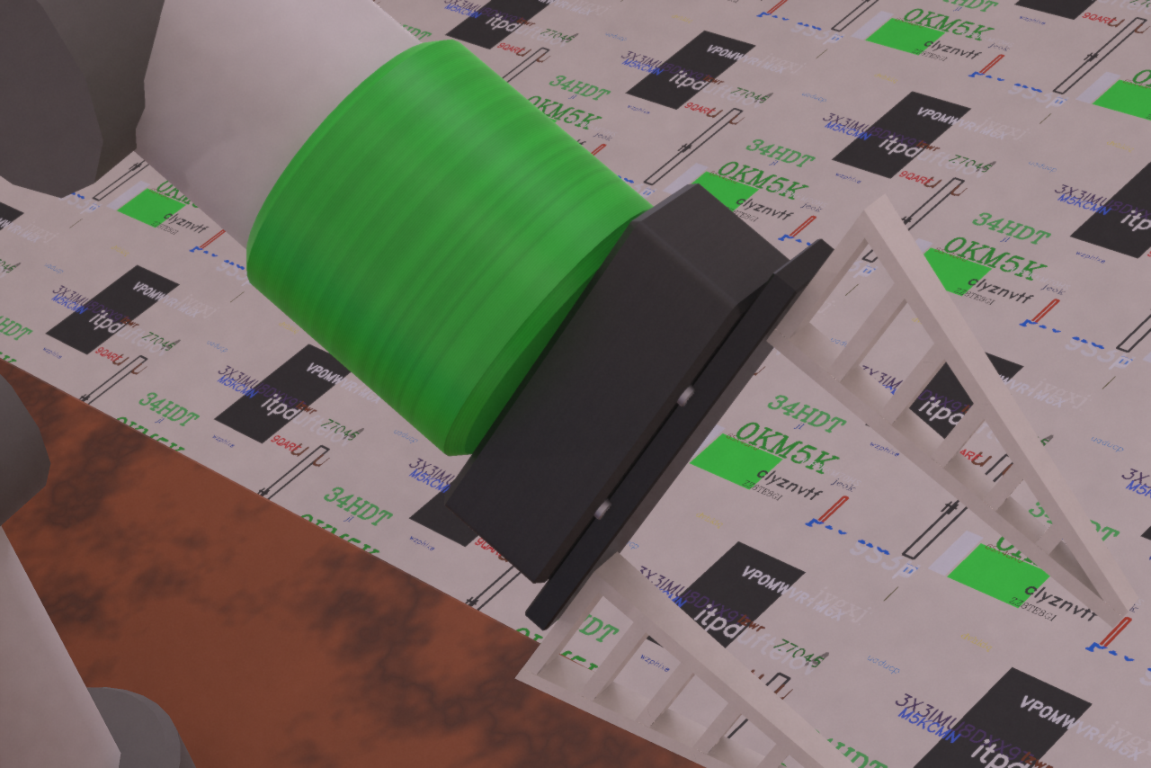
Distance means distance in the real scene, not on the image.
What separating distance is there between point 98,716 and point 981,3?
1618mm

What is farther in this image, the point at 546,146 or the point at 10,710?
the point at 10,710

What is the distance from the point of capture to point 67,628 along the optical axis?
42.23 inches

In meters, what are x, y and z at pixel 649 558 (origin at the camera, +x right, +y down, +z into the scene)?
(0.052, 0.123, 1.967)

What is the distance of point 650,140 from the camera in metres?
2.382

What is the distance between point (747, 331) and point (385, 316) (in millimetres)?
72

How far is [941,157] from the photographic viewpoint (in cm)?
224.9

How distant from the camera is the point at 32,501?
1.143 metres

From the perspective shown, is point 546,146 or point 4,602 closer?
point 546,146

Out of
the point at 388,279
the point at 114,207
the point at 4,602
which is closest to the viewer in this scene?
the point at 388,279

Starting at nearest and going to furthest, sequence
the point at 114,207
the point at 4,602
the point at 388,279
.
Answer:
the point at 388,279 → the point at 4,602 → the point at 114,207

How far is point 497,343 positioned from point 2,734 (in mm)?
417

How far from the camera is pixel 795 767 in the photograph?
1775mm

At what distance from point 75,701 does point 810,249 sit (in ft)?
1.485

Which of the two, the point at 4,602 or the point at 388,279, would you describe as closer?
the point at 388,279

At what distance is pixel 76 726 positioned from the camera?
0.924 meters

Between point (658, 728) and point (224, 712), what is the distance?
446 millimetres

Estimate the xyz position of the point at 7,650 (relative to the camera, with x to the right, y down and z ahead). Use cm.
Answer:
(-18.1, 8.5, 89.1)

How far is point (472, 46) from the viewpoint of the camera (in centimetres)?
258.5

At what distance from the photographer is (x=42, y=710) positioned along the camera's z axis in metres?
0.909

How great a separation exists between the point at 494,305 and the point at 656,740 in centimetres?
10.9

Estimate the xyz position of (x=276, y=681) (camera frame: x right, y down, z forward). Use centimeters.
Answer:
(-10.9, 10.8, 101.7)

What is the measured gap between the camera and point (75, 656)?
105.8cm
